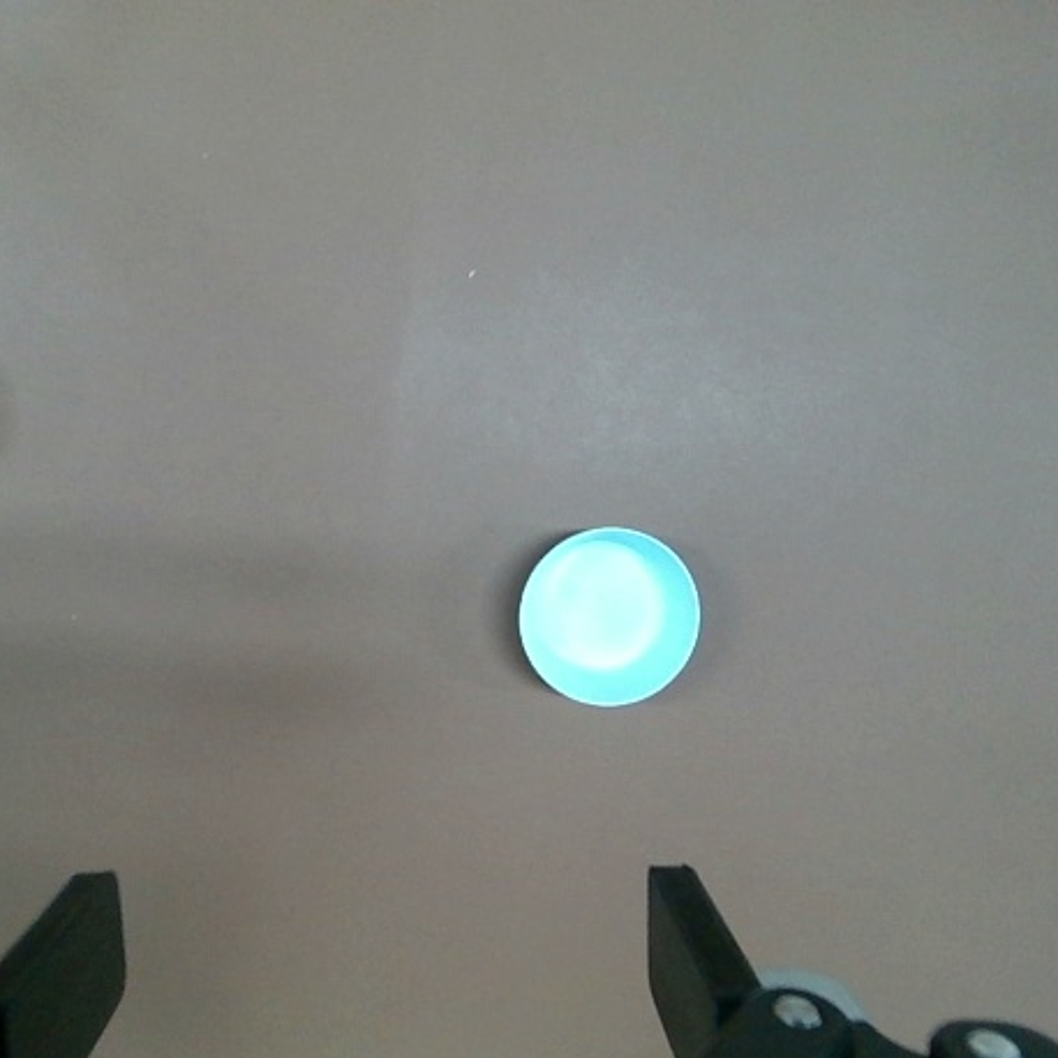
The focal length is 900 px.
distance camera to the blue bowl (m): 0.627
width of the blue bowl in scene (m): 0.120
